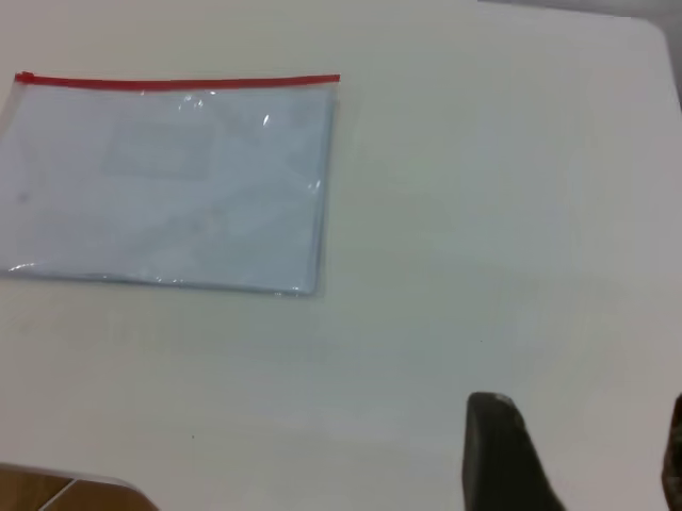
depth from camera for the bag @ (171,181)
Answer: Roughly 58.2 centimeters.
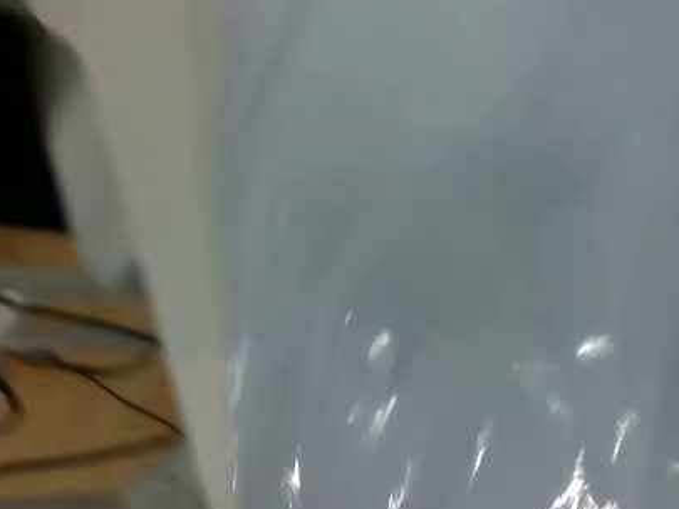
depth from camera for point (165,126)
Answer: Roughly 36.0 centimeters.
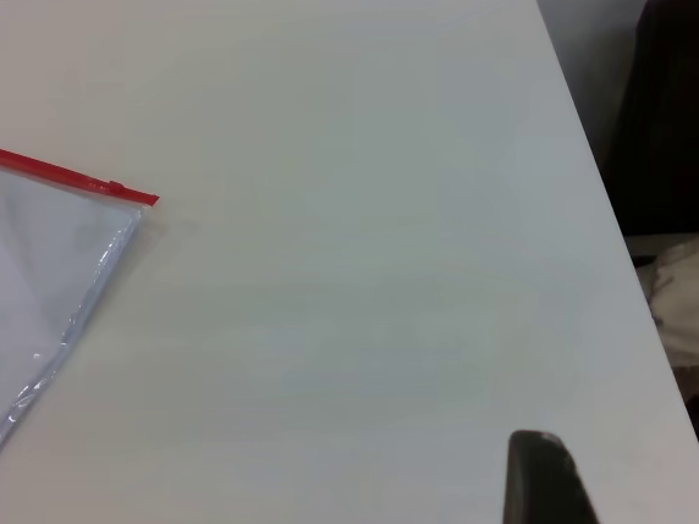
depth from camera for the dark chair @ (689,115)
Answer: Roughly 98.6 centimeters.
